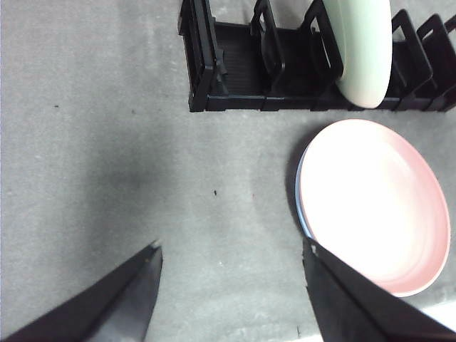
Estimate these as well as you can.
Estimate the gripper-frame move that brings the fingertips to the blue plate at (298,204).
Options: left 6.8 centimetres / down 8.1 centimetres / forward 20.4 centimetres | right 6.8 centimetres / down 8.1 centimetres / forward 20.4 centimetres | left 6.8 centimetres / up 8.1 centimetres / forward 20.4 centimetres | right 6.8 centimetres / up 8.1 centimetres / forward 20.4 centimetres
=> right 6.8 centimetres / down 8.1 centimetres / forward 20.4 centimetres
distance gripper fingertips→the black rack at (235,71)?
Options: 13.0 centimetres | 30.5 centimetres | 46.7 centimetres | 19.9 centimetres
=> 30.5 centimetres
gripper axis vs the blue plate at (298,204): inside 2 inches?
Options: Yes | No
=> No
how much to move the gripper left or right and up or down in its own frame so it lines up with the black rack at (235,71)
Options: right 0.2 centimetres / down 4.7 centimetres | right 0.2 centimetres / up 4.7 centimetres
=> right 0.2 centimetres / up 4.7 centimetres
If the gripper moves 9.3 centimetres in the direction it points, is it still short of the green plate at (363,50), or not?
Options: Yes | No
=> Yes
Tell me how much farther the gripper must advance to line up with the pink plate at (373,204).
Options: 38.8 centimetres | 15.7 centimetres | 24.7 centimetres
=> 24.7 centimetres
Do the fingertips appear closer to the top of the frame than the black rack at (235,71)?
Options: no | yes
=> no
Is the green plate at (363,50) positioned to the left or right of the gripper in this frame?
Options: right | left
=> right
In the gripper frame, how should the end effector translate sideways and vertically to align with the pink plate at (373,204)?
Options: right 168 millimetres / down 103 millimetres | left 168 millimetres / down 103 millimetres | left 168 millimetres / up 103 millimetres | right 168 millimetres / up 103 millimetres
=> right 168 millimetres / down 103 millimetres
